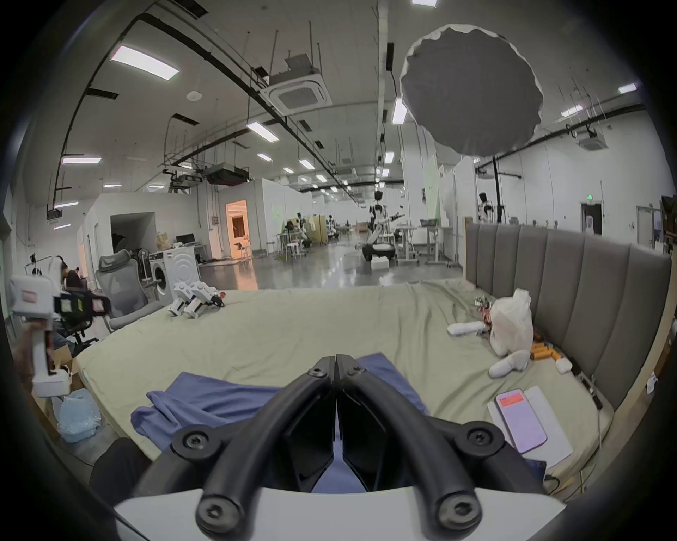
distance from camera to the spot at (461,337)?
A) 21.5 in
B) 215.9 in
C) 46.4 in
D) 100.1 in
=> A
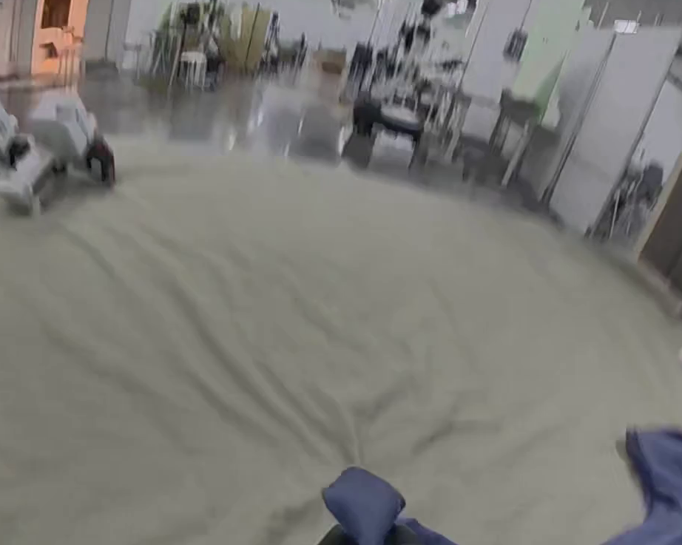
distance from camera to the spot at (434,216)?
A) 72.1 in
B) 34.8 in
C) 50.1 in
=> B
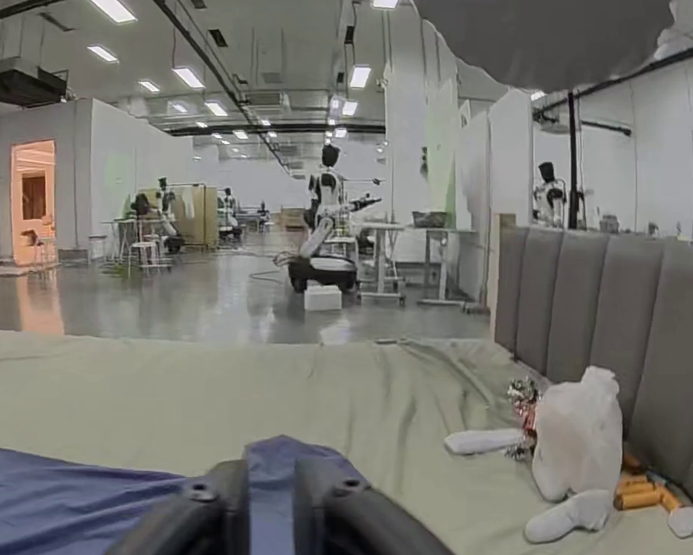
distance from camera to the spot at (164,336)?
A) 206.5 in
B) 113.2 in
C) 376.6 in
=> B
